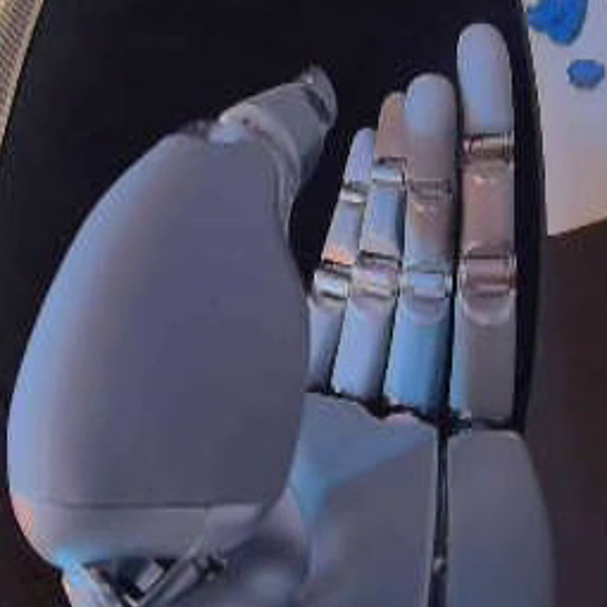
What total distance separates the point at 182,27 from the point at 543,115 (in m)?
0.915

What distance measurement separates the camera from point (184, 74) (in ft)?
2.418

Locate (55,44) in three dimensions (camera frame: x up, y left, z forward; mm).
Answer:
(771, 987, 852)

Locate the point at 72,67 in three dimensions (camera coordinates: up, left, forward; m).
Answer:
(0.631, 0.826, 0.824)

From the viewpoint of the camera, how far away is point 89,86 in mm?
803

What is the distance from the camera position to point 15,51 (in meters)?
0.859

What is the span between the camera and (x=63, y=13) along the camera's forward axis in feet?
2.804

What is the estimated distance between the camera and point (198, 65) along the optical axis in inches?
28.73

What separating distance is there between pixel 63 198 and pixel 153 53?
467 mm

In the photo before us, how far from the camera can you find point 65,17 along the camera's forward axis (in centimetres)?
84.7

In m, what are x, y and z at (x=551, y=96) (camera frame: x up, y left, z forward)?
(0.139, -0.244, 0.233)

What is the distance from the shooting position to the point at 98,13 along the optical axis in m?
0.809

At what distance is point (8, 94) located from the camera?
2.861 feet

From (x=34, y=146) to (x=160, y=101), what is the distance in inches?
23.25

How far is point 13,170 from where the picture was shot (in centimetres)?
86.9

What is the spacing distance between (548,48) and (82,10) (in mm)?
1437
